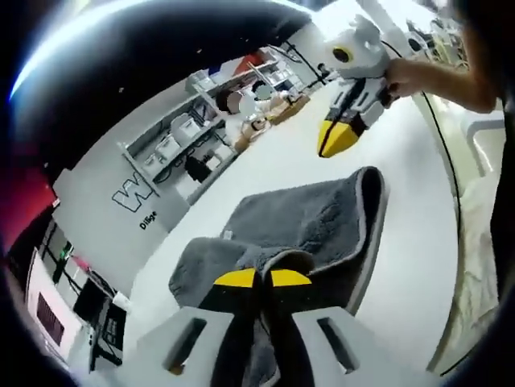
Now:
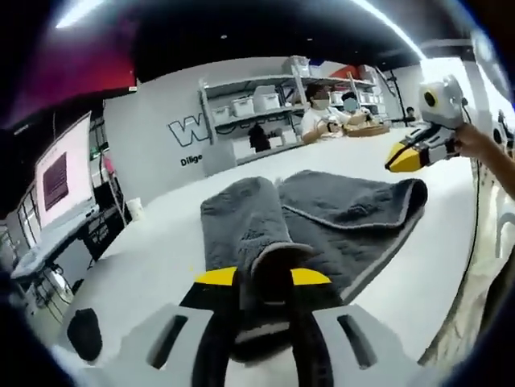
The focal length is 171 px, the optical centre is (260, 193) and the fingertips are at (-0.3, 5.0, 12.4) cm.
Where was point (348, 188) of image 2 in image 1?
[294, 206]
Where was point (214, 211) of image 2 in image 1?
[182, 288]
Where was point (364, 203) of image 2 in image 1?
[314, 232]
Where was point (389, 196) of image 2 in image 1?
[338, 209]
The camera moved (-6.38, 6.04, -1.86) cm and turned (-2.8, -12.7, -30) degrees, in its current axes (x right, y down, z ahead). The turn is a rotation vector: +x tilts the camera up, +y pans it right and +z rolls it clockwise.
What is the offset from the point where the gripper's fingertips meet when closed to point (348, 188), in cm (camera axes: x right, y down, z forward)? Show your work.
Match in image 1: (294, 206)
Lens distortion: small
With the camera's turn undone = (294, 206) rotated by (2.8, 12.7, 30) degrees = (324, 225)
Shift in y = 225 - 188 = 37 px
Pixels from centre = 225 - 193 = 32 px
Depth = (focal length * move down - pixels from centre * move ahead) / shift = (171 * 6.04 - 32 * (-1.86)) / 37 = (1032.84 - (-59.52)) / 37 = 1092.36 / 37 = 29.5 cm
Right of the camera ≈ 16.6 cm
Down from the camera ≈ -1.1 cm
From the fingertips = (right, down, depth) - fingertips = (16.6, -1.1, 29.5) - (-0.3, 5.0, 12.4) = (16.9, -6.1, 17.1) cm
Would the fingertips close on that exact spot? no
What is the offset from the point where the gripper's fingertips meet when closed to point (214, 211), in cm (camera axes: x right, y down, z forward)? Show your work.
Match in image 1: (182, 288)
Lens distortion: too large to triangulate
Depth by eye ≈ 34.2 cm
Right of the camera ≈ -9.5 cm
Down from the camera ≈ 3.7 cm
From the fingertips = (right, down, depth) - fingertips = (-9.5, 3.7, 34.2) - (-0.3, 5.0, 12.4) = (-9.2, -1.3, 21.8) cm
Would the fingertips close on that exact spot? no
